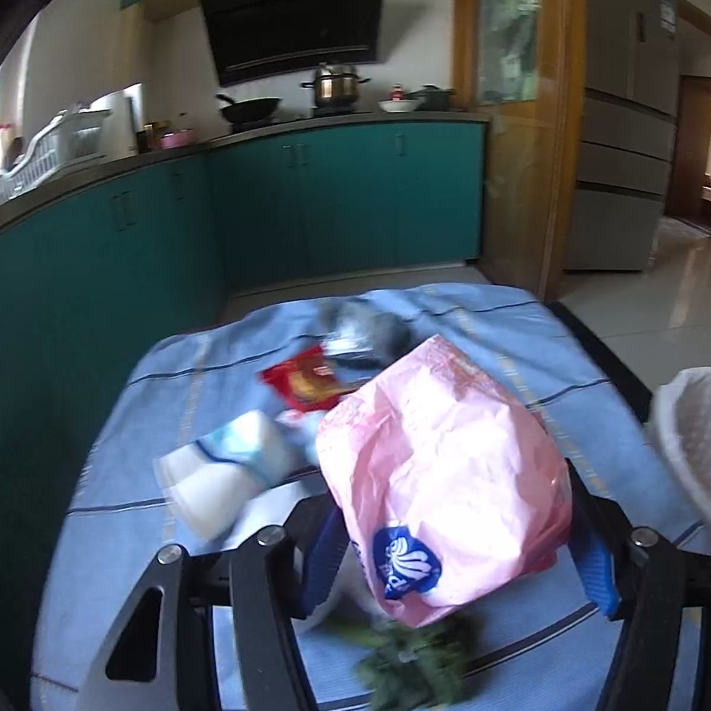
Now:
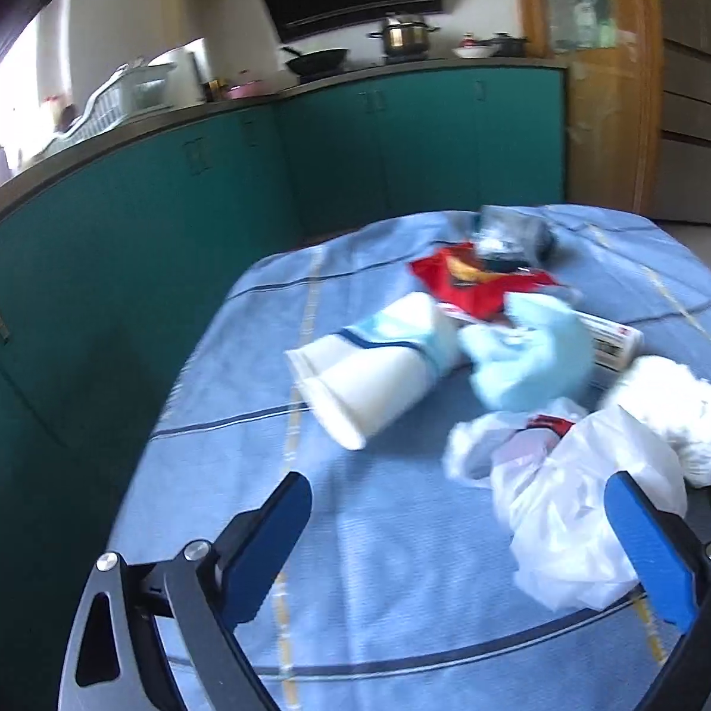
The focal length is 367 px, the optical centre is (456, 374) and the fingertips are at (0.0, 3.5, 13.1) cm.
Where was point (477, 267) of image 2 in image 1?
[323, 375]
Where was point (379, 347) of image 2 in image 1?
[219, 462]
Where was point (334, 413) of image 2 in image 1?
[185, 518]
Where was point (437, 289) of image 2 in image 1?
[286, 395]
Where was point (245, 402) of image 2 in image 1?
[137, 490]
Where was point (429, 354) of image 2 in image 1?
[258, 469]
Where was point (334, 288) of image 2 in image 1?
[213, 381]
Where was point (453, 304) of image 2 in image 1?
[298, 411]
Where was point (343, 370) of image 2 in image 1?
[193, 482]
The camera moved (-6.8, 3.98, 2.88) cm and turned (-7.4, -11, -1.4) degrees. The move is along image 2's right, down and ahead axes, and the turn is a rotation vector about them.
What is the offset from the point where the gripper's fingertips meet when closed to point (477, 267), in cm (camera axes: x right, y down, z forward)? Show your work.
In image 1: (323, 375)
Lens distortion: too large to triangulate
Estimated depth ≈ 24.5 cm
Right of the camera ≈ 1.5 cm
Down from the camera ≈ -7.4 cm
From the fingertips = (right, down, depth) - fingertips = (1.5, -7.4, 24.5) - (0.0, 3.5, 13.1) = (1.5, -10.9, 11.4) cm
Would the fingertips close on that exact spot? no
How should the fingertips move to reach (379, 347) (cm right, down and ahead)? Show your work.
In image 1: (219, 462)
Lens distortion: too large to triangulate
Estimated depth ≈ 18.9 cm
Right of the camera = (x - centre x) · depth / focal length = (379 - 456) · 18.9 / 367 = -4.0 cm
Down from the camera = (y - centre y) · depth / focal length = (347 - 374) · 18.9 / 367 = -1.4 cm
From the fingertips = (right, down, depth) - fingertips = (-4.0, -1.4, 18.9) - (0.0, 3.5, 13.1) = (-4.0, -4.9, 5.8) cm
Would the fingertips close on that exact spot? no
